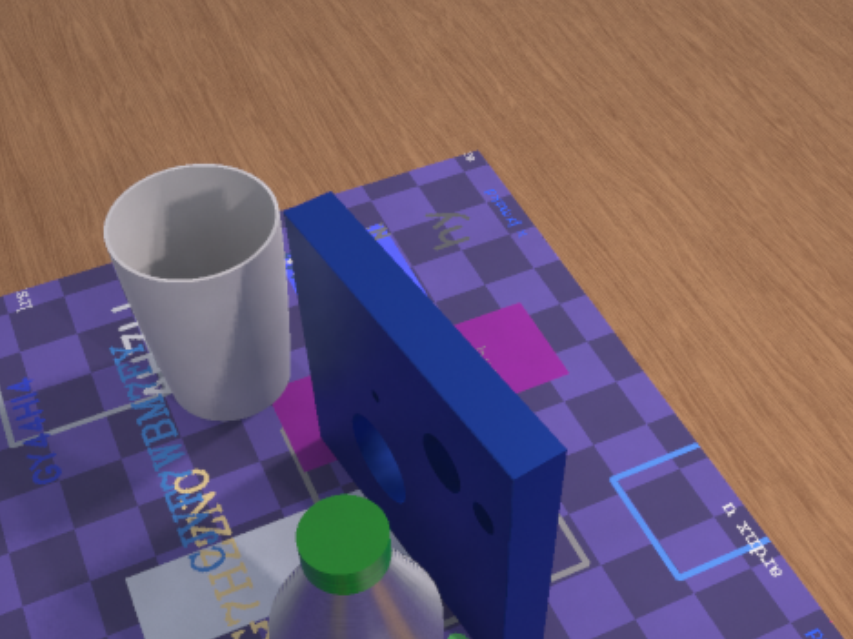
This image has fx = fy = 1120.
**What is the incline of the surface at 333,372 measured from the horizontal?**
90°.

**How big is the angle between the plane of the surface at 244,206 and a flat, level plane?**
88°.

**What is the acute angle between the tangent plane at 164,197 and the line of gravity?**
2°.

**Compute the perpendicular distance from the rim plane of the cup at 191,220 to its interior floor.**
11.4 cm.

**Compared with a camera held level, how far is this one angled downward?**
47°.

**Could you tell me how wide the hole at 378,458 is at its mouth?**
4.8 cm.

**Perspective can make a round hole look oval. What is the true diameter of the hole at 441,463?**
2.8 cm.

